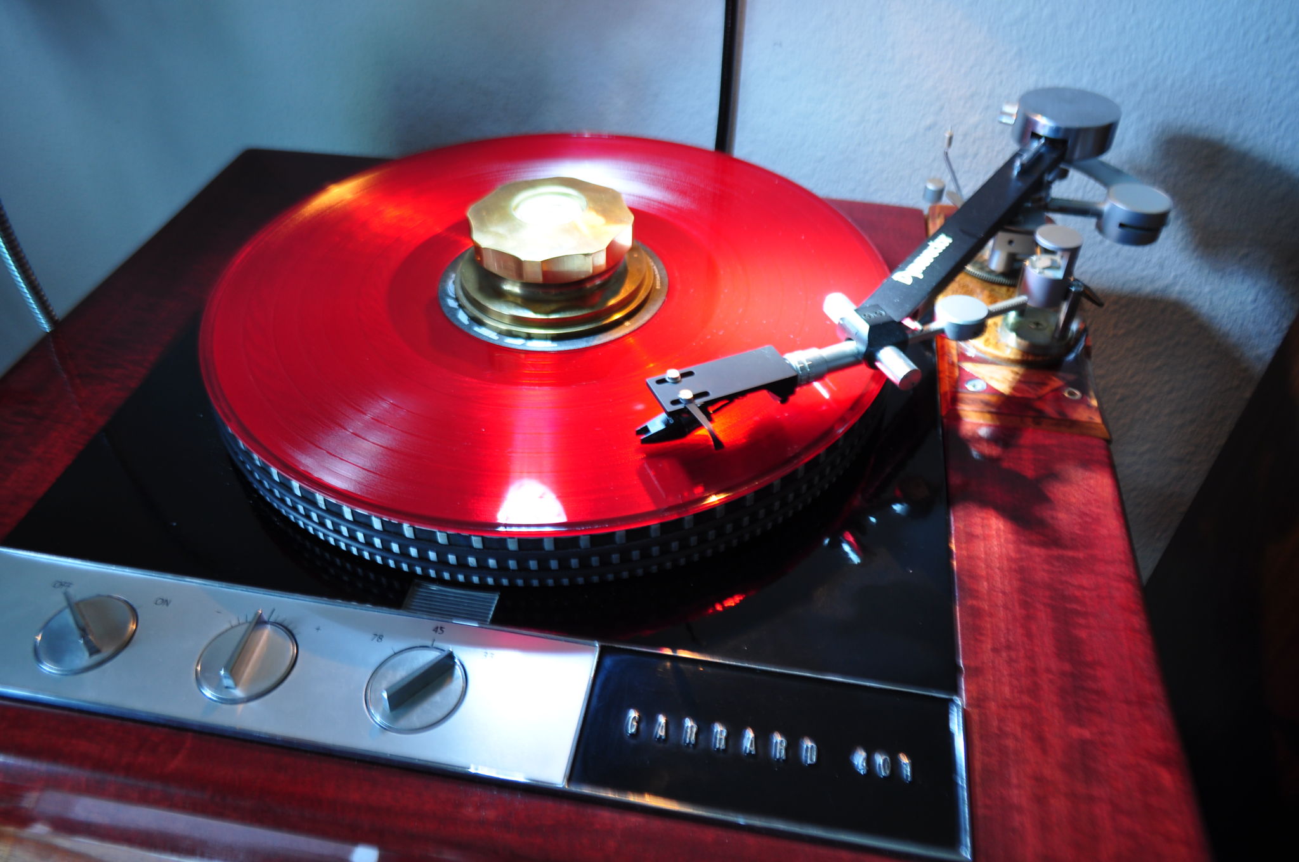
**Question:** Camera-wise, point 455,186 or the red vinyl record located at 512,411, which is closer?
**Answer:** the red vinyl record located at 512,411

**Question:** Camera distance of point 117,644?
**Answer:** 46.2 cm

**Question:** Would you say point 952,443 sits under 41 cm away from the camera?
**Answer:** no

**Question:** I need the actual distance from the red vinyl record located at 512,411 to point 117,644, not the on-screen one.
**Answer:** 17.1 cm

